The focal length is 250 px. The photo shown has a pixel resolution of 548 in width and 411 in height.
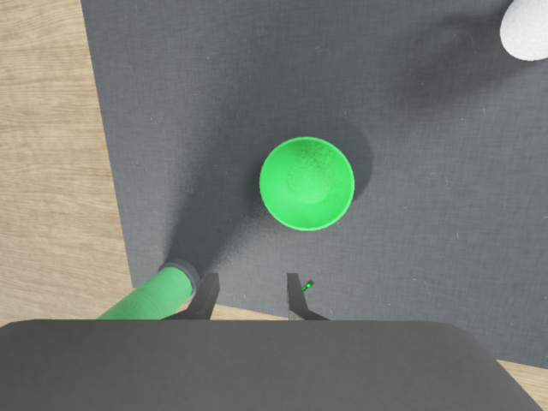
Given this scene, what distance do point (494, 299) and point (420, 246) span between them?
0.122 metres

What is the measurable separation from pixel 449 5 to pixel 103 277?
7.338 feet

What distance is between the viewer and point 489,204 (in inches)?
12.55

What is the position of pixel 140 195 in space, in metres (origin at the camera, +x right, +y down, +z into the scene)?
(-0.251, -0.019, 0.469)

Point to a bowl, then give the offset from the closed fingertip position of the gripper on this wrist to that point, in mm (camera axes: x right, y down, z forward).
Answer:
[306, 183], offset (59, -68, 258)

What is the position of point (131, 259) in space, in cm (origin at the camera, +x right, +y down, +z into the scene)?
(-29.9, 11.4, 52.1)

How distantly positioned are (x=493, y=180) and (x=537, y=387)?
1.575m

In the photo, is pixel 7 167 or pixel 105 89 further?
pixel 7 167

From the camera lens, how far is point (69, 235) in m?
1.792

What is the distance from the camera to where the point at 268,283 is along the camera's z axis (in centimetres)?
44.4

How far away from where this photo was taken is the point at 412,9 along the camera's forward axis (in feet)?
0.946

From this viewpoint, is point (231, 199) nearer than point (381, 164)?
No

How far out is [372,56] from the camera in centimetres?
31.1

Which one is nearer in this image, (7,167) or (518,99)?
(518,99)

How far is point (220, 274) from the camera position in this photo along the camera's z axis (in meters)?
0.467

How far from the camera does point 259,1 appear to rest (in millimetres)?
329

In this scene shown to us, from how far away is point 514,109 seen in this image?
287mm

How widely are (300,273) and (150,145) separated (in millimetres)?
340
